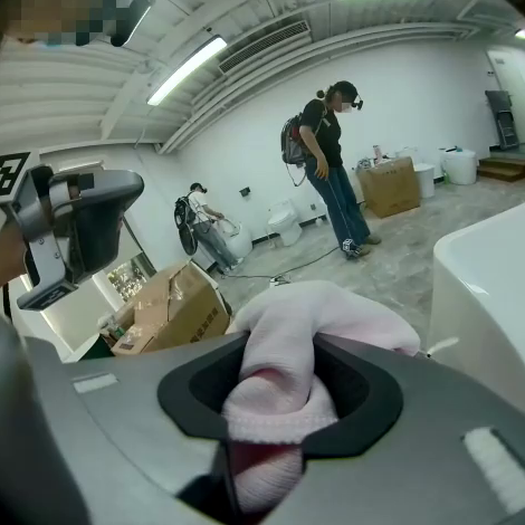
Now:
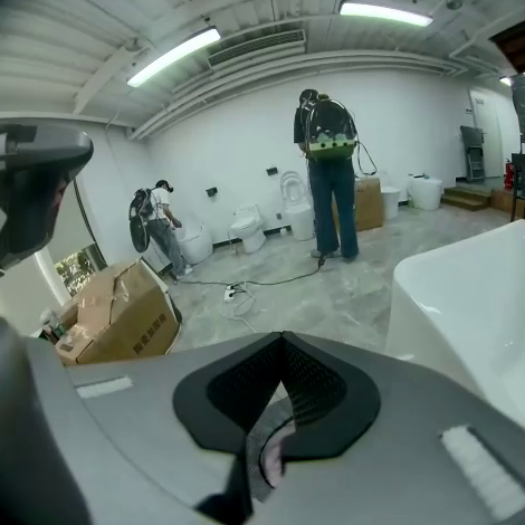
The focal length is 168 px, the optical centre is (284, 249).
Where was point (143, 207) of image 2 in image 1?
[187, 215]
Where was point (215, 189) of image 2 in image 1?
[247, 189]
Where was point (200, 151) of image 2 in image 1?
[228, 154]
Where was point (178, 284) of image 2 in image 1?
[225, 279]
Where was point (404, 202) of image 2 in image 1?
[440, 179]
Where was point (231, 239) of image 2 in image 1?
[269, 234]
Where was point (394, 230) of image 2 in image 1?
[433, 209]
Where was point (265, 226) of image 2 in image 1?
[300, 218]
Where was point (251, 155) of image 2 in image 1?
[278, 151]
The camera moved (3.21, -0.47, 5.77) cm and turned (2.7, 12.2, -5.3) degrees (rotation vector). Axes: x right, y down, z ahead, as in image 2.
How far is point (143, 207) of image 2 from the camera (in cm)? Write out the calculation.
In image 1: (187, 215)
Lens distortion: too large to triangulate
Depth ≈ 168.1 cm
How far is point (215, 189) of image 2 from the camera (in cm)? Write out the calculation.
In image 1: (247, 189)
Lens distortion: too large to triangulate
Depth ≈ 270.4 cm
